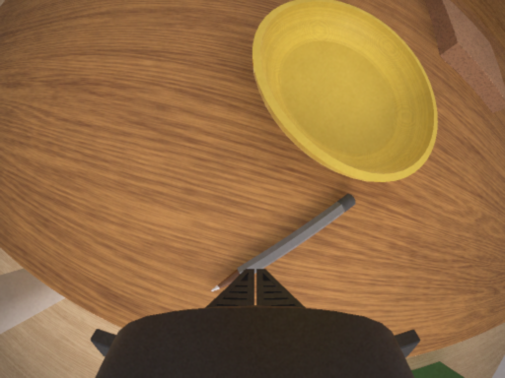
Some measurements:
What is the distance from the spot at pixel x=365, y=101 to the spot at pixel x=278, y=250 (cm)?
13.4 cm
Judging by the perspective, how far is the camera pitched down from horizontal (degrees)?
83 degrees
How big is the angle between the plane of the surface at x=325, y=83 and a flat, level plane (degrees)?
0 degrees
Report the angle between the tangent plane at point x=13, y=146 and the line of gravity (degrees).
90 degrees
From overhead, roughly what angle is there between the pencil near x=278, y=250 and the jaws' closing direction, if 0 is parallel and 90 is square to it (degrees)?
32 degrees
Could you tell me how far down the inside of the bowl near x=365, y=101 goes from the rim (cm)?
3.2 cm
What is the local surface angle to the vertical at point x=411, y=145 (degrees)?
30 degrees
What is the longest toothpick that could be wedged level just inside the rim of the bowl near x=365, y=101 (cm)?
14.3 cm
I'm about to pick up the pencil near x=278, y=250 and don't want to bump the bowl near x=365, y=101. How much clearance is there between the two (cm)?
1.8 cm
